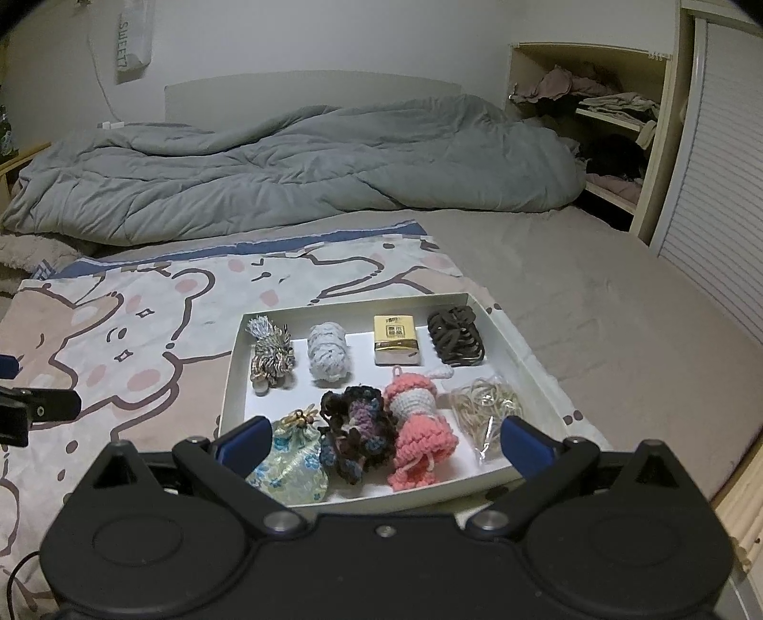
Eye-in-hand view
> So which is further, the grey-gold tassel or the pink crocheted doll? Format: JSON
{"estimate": "grey-gold tassel"}
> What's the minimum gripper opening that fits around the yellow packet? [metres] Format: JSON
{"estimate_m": 0.053}
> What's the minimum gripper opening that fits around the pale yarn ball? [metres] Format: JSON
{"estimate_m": 0.049}
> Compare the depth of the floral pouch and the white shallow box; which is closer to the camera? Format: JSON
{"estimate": "floral pouch"}
